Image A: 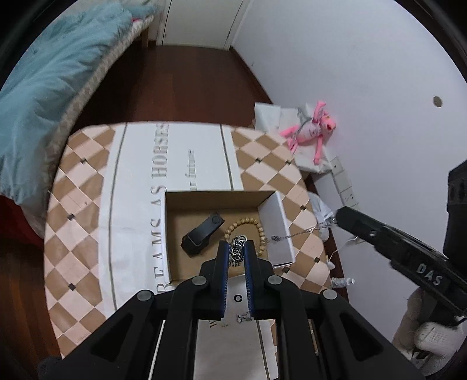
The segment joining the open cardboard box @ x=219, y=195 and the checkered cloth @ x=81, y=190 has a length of 10 in.
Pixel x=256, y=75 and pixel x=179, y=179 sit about 61 in from each other.
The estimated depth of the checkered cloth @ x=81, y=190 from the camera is 9 in.
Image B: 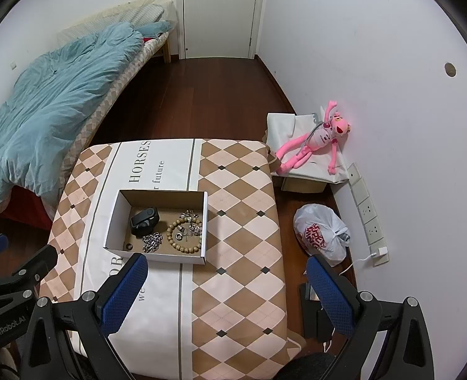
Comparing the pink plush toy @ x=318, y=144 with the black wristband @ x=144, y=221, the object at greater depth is the pink plush toy.
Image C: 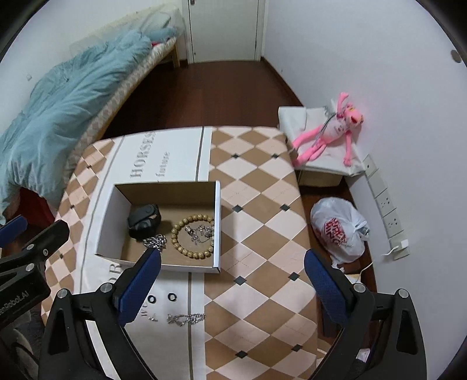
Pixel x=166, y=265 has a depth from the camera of 8 in.
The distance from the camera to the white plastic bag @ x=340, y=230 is 22 in.
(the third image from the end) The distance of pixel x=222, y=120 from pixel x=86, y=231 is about 41 in.
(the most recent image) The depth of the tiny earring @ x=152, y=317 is 8 in.
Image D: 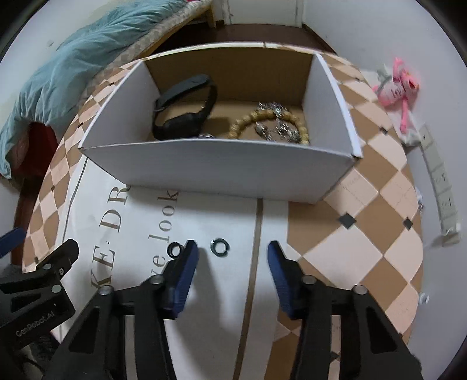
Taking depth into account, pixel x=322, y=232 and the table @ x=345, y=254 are 1 in apart.
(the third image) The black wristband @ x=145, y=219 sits 9 in from the camera.
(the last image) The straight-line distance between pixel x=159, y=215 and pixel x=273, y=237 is 4 in.
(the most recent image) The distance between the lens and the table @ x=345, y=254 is 5 in.
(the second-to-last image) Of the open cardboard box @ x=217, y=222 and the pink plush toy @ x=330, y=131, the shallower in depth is the open cardboard box.
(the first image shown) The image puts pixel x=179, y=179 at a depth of 12 in.
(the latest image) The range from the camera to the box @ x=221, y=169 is 4 in.
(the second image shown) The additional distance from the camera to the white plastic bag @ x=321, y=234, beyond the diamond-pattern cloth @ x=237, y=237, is 11 in.
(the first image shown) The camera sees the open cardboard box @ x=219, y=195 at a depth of 10 in.
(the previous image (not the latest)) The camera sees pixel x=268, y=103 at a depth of 49 in.
